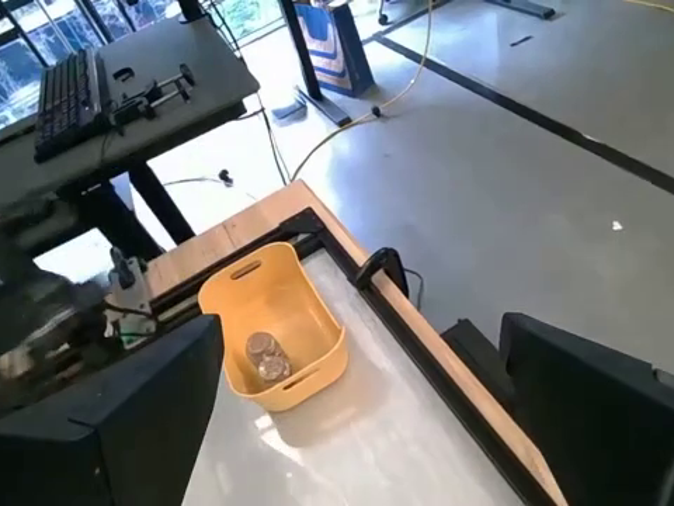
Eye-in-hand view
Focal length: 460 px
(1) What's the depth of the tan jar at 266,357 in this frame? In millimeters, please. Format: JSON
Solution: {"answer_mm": 542}
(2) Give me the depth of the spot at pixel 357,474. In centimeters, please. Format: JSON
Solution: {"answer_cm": 48.7}
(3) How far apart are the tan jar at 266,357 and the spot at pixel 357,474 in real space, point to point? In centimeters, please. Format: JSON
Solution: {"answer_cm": 16.3}
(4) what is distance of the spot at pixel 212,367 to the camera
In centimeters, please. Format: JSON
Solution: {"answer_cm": 9.8}
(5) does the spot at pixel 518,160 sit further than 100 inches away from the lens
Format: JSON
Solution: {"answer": false}
